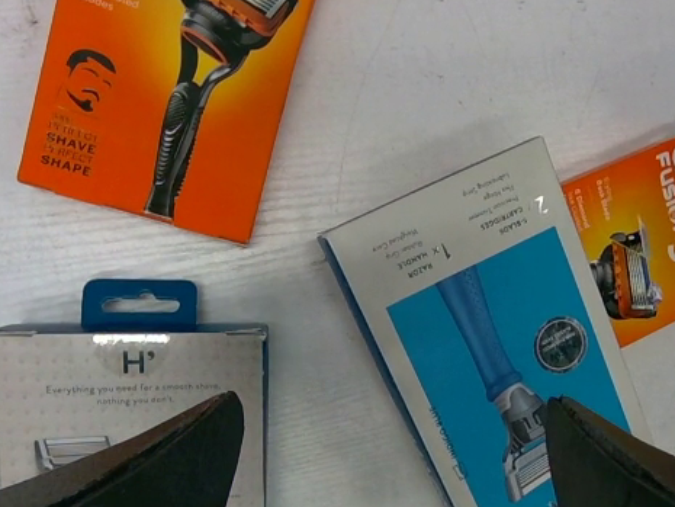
Robot, how far forward along the tool axis is the small orange Gillette box seen at (164,82) from your fingertips? (Unit: millimeters)
=> 165
To grab the small orange Gillette box seen at (164,82), do I steer left or right?
=> left
